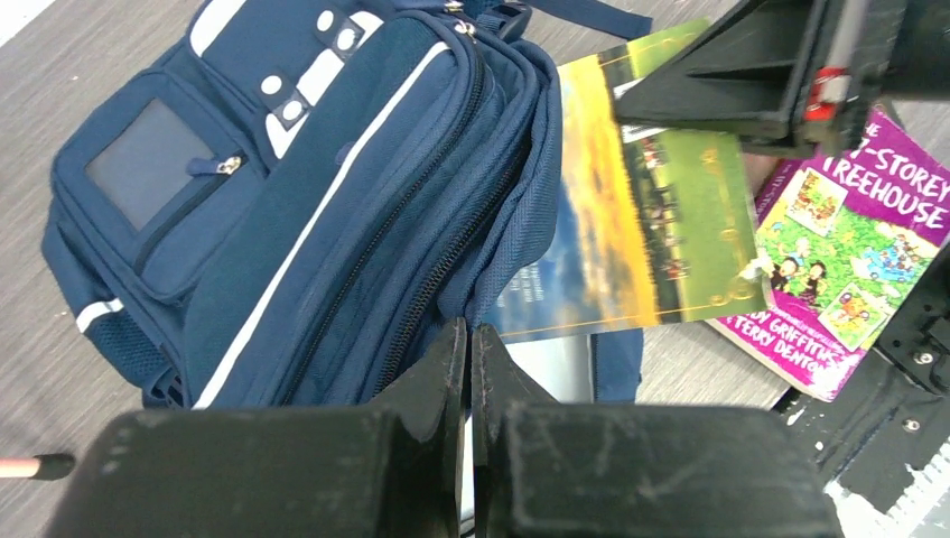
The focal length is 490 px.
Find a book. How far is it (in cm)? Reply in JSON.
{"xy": [651, 251], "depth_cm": 23.3}
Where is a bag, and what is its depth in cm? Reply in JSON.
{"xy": [378, 238], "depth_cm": 17.5}
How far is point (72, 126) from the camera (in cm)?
42.7
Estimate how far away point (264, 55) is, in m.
0.341
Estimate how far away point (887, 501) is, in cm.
37.9
